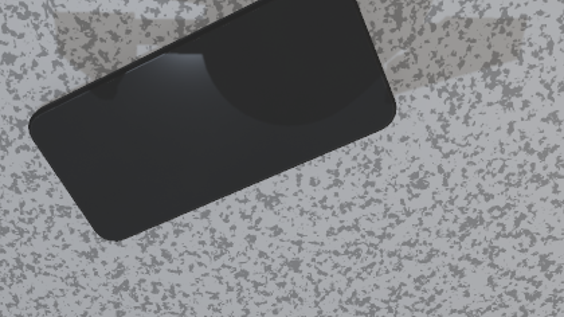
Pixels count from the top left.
Query: Estimate how far the phone at <219, 109> lies from the surface at <98, 281> in the physical scene. Use cm. Round it. Number only.
Result: 11
Query: The phone at <219, 109> is how far from the camera in cm? Round it. Number only.
Result: 24
Query: Let me know the depth of the surface at <508, 77>. Use cm. Round it. Number only.
Result: 26
Query: From this vantage point, how far off is the surface at <343, 15> in cm? Round it. Number only.
Result: 23
Query: So how far away from us is the surface at <98, 281> in this picture in cm? Round it. Number only.
Result: 29
Query: i need the depth for the surface at <545, 187>
Use cm. Round it. Number only.
Result: 28
Query: Looking at this photo, what's the depth of the surface at <134, 262> in cm? Round it. Number only.
Result: 28
